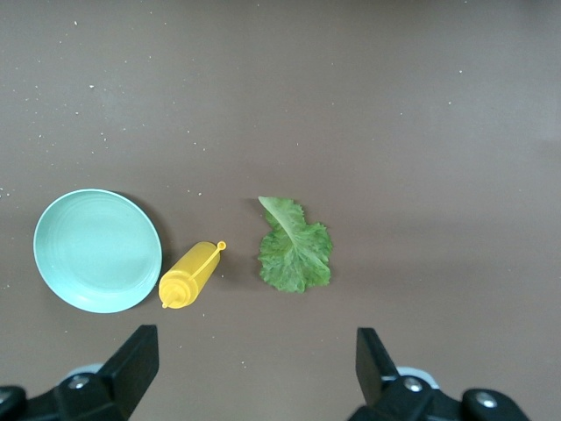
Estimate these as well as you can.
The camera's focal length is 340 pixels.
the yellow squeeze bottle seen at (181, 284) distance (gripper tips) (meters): 0.253
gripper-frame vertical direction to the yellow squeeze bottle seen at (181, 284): down
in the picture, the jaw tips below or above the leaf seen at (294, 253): below
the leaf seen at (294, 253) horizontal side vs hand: right
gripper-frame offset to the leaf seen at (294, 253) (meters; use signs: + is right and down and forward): (0.033, 0.047, 0.358)
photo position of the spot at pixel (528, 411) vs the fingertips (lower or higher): lower
